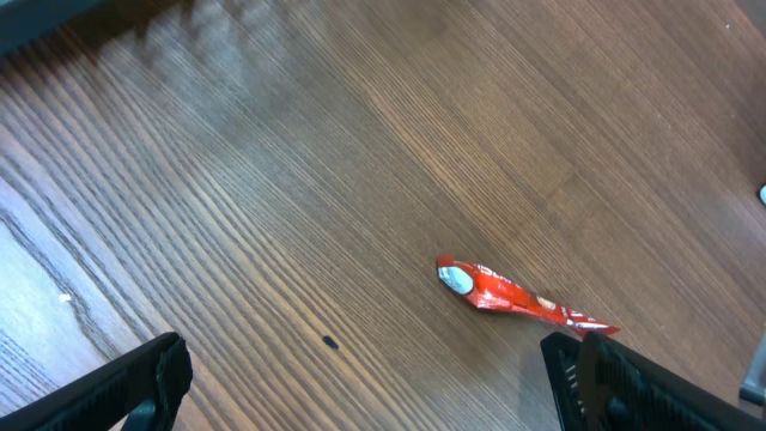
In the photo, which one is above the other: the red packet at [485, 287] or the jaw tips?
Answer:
the red packet at [485, 287]
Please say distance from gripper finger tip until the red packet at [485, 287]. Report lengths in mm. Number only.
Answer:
212
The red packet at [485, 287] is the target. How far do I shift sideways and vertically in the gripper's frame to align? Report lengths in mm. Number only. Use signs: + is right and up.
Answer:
(77, -104)
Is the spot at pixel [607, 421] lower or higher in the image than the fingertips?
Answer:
lower
